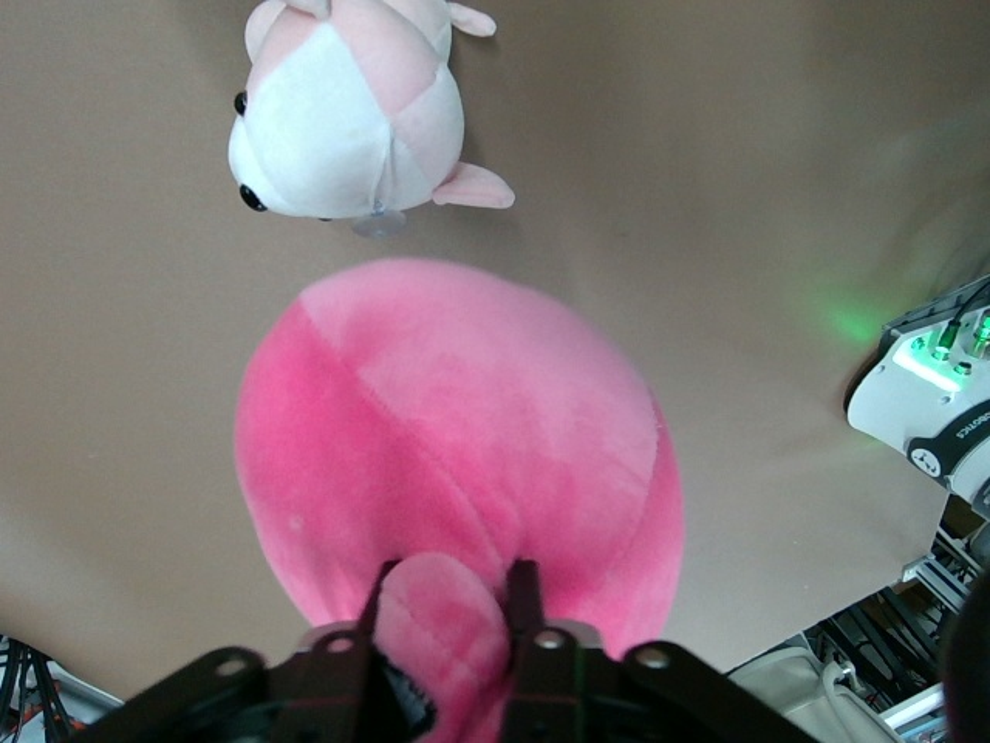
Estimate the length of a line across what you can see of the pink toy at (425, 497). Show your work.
Real size ≈ 12.9 cm
Opposite edges: (284, 586), (631, 369)
Size in pixels = √((631 - 284)² + (586 - 369)²) = 409 px
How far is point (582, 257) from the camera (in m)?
0.527
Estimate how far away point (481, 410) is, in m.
0.175
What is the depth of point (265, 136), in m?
0.254
